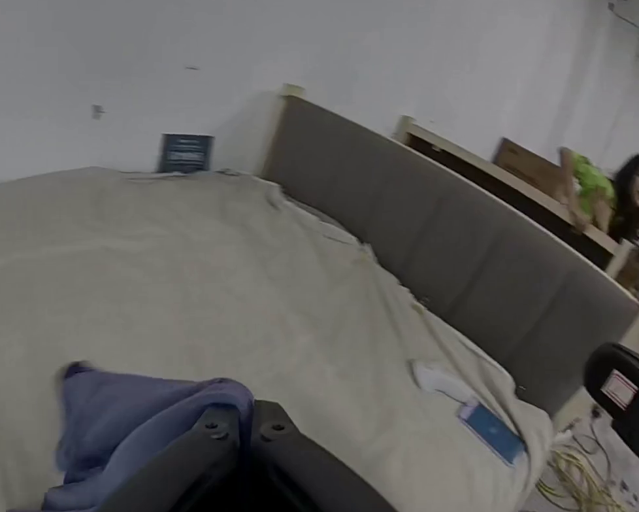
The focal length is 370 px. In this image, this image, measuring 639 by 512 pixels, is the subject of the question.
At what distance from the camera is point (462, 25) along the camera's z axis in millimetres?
1713

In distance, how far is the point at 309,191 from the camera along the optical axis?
3.612 ft

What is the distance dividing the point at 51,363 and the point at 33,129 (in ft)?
2.378

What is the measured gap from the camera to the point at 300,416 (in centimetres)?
51.5

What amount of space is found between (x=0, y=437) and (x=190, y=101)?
103.3cm

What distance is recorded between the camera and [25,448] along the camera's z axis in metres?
0.294

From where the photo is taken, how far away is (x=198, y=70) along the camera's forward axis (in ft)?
3.265

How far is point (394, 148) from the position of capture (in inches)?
35.11

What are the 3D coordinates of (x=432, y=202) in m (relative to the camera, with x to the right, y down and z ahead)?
(0.261, -0.119, 0.824)

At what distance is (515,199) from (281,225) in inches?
45.64

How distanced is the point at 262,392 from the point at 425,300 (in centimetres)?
47.2

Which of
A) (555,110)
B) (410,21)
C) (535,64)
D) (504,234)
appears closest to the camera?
(504,234)

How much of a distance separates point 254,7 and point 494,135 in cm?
238.3

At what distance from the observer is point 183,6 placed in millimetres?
846

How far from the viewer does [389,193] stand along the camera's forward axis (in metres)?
0.908

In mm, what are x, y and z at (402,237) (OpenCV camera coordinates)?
(202, -44, 885)

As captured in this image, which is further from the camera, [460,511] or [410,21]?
[410,21]

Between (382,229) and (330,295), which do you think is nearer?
(330,295)

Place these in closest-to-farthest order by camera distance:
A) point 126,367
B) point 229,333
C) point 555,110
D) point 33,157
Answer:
point 126,367
point 229,333
point 33,157
point 555,110

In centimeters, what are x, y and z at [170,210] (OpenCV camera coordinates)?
(-36.5, -11.1, 85.5)

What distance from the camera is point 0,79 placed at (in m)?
0.612

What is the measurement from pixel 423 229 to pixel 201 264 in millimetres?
501

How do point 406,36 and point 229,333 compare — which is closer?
point 229,333
